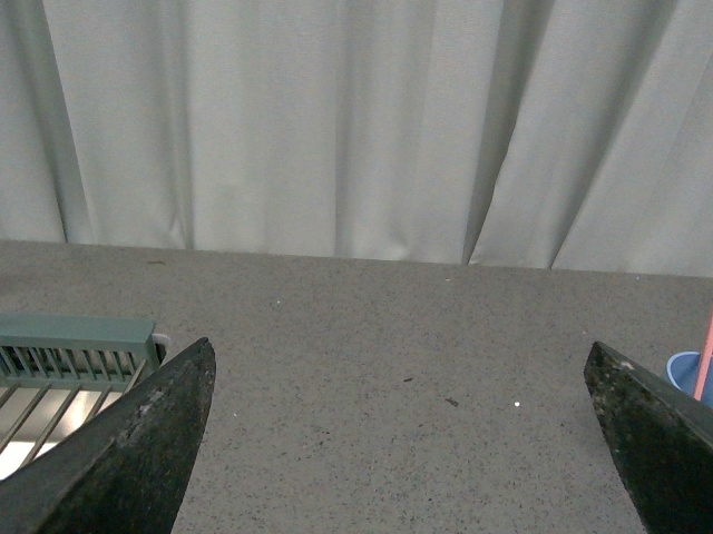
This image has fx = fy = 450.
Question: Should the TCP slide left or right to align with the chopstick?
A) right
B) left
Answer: A) right

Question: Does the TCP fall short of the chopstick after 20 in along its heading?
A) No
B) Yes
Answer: A) No

